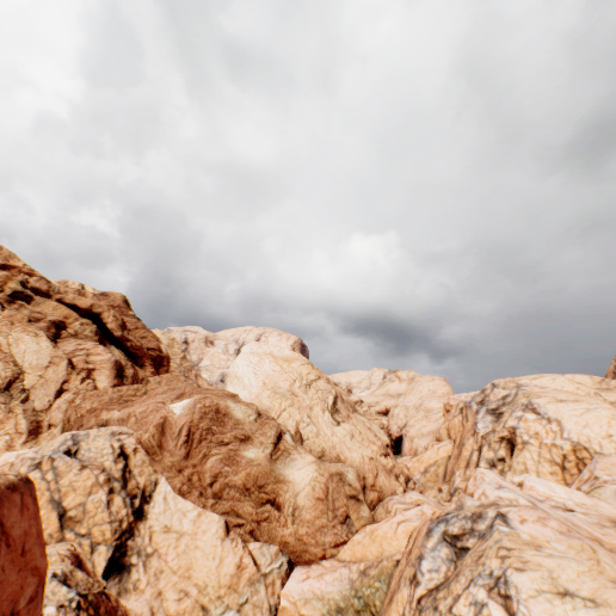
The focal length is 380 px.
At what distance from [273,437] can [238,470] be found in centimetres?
366

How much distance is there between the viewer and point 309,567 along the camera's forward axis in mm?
26251

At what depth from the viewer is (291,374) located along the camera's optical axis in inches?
1540

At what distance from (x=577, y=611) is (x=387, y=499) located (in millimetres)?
23105

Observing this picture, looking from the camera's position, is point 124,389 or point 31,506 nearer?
point 31,506

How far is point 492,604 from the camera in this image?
1120 cm

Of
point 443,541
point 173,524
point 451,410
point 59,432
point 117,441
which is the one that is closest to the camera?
point 443,541

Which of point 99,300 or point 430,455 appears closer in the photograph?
point 99,300

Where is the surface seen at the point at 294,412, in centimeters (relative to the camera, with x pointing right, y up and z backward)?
(-125, -1049, -3708)

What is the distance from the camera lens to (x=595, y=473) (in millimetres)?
25278

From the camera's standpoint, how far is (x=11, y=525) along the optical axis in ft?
25.5

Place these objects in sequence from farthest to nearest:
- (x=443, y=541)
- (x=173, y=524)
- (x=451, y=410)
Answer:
(x=451, y=410) > (x=173, y=524) > (x=443, y=541)

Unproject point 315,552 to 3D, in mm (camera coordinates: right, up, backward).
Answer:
(615, -17879, -26615)

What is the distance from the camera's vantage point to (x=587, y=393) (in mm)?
45217

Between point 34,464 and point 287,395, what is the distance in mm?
20427

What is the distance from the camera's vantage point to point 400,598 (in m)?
14.9

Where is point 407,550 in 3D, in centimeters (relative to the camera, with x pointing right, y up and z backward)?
(560, -1368, -2016)

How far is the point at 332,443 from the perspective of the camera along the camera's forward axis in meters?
34.5

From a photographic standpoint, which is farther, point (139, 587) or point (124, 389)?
point (124, 389)

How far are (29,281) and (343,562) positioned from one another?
39.8 metres

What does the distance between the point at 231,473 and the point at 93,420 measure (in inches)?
485

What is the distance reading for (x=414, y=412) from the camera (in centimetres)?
7014

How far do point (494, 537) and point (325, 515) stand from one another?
1667 cm
